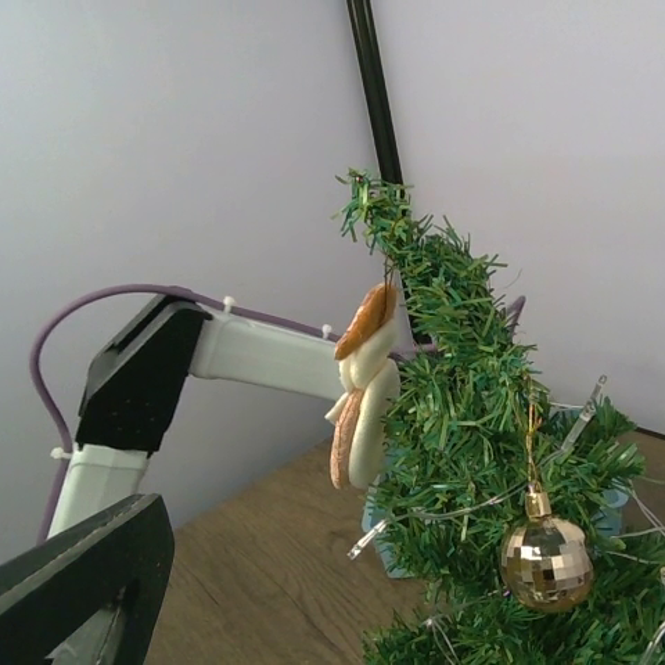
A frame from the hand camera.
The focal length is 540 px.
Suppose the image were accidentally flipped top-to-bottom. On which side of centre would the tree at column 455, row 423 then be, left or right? Right.
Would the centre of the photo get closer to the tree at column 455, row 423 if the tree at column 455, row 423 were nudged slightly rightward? No.
